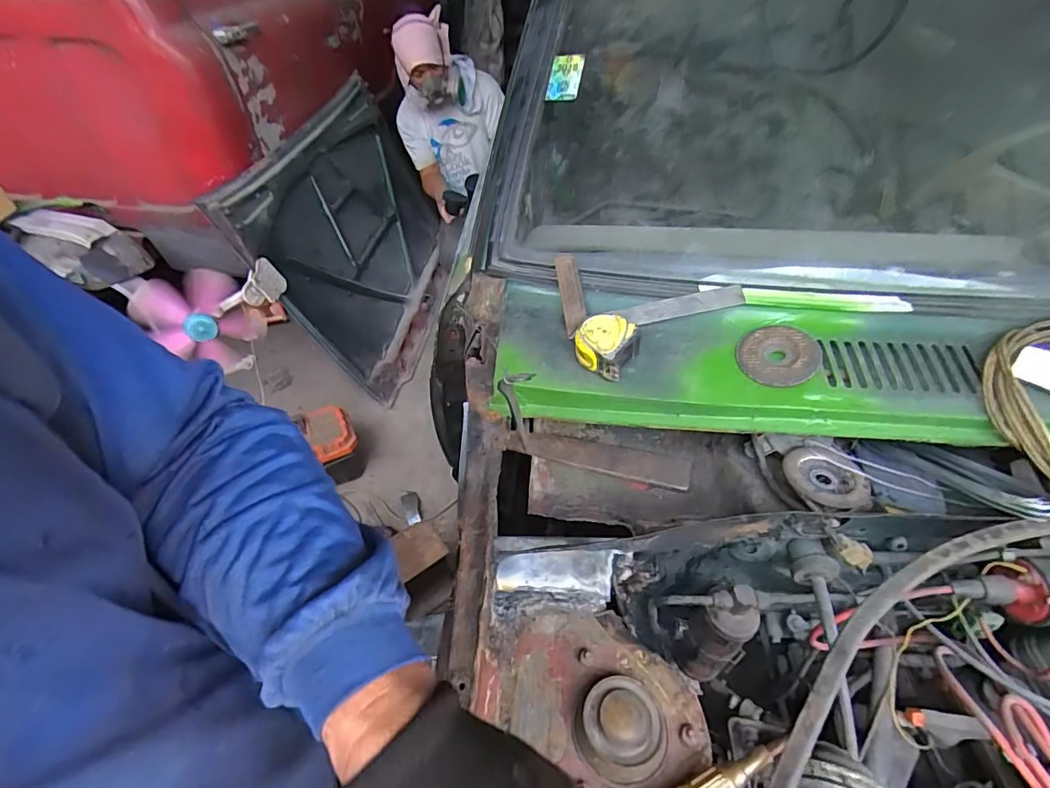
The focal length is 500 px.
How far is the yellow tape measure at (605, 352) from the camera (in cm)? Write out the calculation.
Endpoints: (608, 314), (608, 381)
Real size ~ 7.5 cm
Size in pixels = 381 - 314 = 67 px
Distance from the camera = focal length * real size / size in pixels = 500 * 7.5 / 67 = 56.0 cm
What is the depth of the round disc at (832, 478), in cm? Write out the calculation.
Endpoints: (781, 466), (871, 488)
Real size ~ 10.2 cm
Size in pixels = sqrt((871 - 781)**2 + (488 - 466)**2) = 93 px
Distance from the camera = focal length * real size / size in pixels = 500 * 10.2 / 93 = 54.8 cm
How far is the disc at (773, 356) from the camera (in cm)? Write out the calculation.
Endpoints: (735, 356), (822, 356)
Real size ~ 9.5 cm
Size in pixels = 822 - 735 = 87 px
Distance from the camera = focal length * real size / size in pixels = 500 * 9.5 / 87 = 54.6 cm
